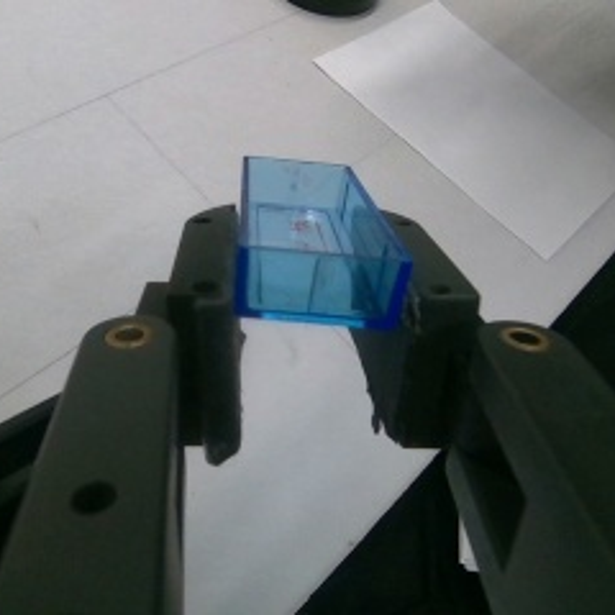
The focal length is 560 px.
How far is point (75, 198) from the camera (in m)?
0.215
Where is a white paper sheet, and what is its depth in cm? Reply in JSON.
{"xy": [516, 147], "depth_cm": 27.9}
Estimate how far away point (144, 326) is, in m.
0.082
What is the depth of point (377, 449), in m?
0.190
